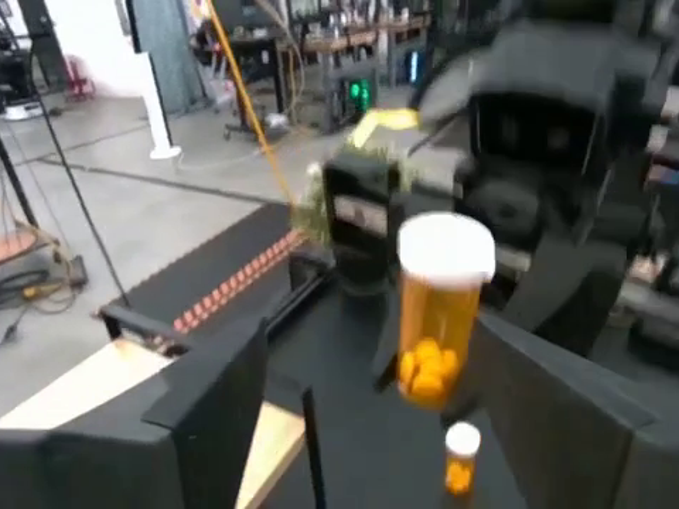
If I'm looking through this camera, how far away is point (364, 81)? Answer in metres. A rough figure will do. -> 4.30 metres
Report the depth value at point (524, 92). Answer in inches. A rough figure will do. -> 6 inches
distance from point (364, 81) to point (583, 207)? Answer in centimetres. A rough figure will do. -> 442 centimetres
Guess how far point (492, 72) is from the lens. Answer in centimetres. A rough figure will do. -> 17 centimetres
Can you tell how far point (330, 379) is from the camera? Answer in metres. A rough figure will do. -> 0.53 metres
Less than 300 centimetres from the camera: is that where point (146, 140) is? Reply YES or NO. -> NO
